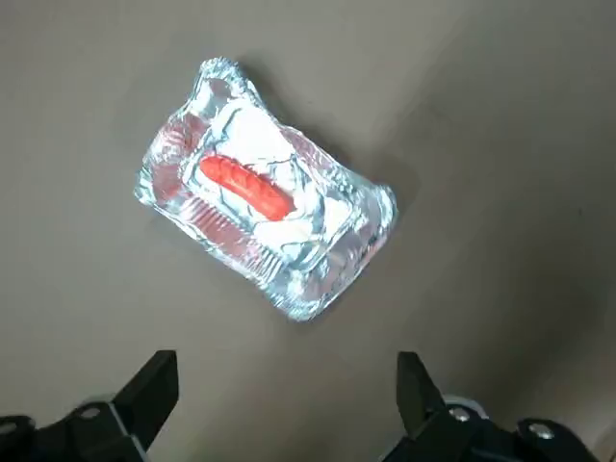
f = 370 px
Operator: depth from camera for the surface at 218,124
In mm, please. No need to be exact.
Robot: 367
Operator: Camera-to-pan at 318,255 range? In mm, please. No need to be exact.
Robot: 390
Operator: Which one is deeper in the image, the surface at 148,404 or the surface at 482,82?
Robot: surface at 482,82
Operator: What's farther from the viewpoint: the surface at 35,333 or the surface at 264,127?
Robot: surface at 35,333
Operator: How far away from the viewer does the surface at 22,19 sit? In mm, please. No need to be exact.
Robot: 362
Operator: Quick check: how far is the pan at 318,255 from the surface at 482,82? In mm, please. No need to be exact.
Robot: 232
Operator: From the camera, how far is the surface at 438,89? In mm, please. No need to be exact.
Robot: 358
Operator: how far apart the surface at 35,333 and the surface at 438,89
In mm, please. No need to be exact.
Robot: 532
